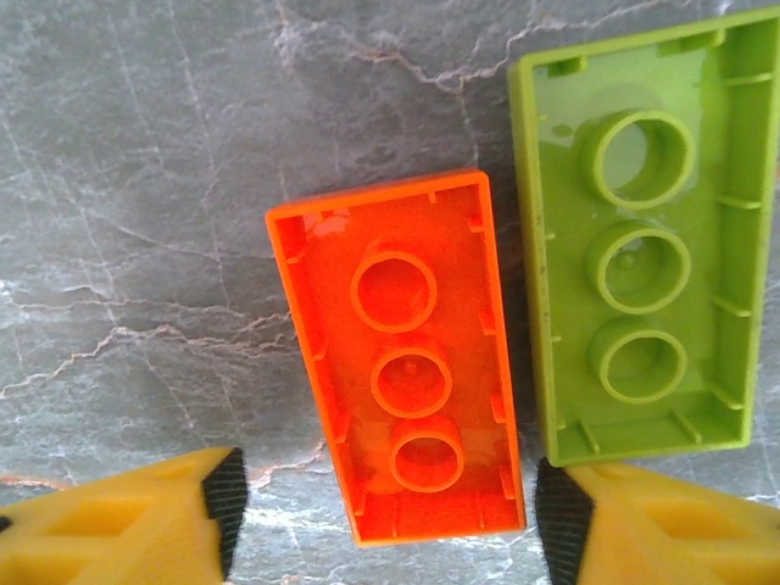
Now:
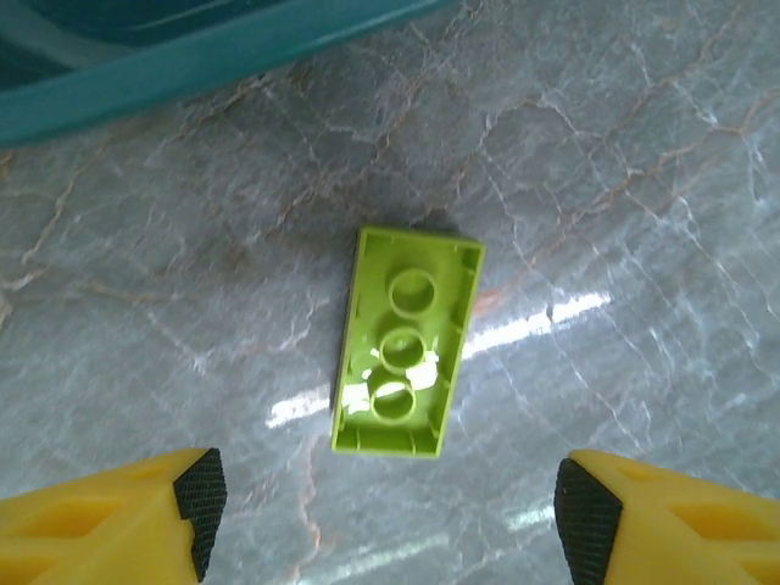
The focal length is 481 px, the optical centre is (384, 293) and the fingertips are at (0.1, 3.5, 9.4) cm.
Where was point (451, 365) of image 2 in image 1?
[744, 275]
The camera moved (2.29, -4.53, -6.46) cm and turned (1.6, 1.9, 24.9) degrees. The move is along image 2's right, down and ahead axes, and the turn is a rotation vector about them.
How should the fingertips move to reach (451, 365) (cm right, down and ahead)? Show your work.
Same point in image 1: (744, 275)
Lens distortion: small
Without the rotation = (744, 275) rotated by (-1.6, -1.9, -24.9) degrees = (682, 146)
Parallax in x = 682 - 451 = 231 px
Pixels from centre = 682 - 384 = 298 px
Depth = (focal length * move right - pixels from centre * move ahead) / parallax = (481 * 2.29 - 298 * (-6.46)) / 231 = (1101.49 - (-1925.08)) / 231 = 3026.57 / 231 = 13.1 cm
Right of the camera = (x - centre x) * depth / focal length = (451 - 384) * 13.1 / 481 = 1.8 cm
Down from the camera = (y - centre y) * depth / focal length = (365 - 293) * 13.1 / 481 = 2.0 cm
From the fingertips = (right, down, depth) - fingertips = (1.8, 2.0, 13.1) - (0.1, 3.5, 9.4) = (1.7, -1.5, 3.7) cm
Between the fingers? no
